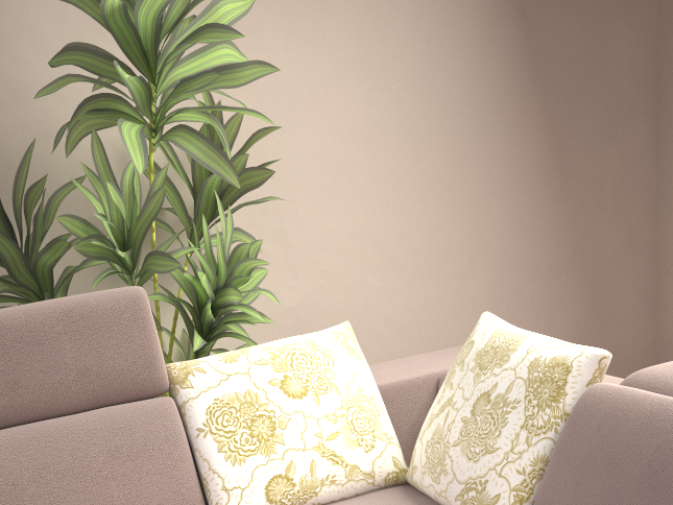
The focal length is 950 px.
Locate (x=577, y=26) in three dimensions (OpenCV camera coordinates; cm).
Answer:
(84, -75, 375)

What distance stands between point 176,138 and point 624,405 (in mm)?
1337

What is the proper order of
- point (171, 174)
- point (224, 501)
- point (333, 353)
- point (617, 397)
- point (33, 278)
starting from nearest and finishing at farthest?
1. point (617, 397)
2. point (224, 501)
3. point (333, 353)
4. point (33, 278)
5. point (171, 174)

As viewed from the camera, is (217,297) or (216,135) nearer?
(217,297)

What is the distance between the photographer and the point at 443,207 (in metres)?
3.59

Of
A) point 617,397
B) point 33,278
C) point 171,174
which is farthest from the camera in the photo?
point 171,174

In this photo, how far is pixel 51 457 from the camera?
2.09 meters

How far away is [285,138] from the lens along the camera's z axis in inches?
132

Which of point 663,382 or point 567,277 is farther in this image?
point 567,277

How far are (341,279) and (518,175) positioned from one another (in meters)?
0.77

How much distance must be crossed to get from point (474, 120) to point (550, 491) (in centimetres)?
203

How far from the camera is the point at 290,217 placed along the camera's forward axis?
11.1ft

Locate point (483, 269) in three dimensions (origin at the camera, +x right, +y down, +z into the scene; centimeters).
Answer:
(54, 7, 366)

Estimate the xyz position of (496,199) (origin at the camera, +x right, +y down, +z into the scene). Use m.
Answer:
(0.58, -0.18, 3.67)

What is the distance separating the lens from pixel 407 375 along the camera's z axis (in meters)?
2.59

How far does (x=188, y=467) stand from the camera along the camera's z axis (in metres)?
2.17

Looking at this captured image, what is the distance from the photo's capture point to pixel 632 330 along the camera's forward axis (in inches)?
155

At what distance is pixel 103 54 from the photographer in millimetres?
2473

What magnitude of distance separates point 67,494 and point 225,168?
2.94 ft

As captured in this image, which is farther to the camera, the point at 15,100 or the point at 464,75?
the point at 464,75

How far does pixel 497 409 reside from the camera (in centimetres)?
200

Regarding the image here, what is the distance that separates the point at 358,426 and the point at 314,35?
1544 millimetres

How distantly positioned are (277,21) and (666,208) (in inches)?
64.8
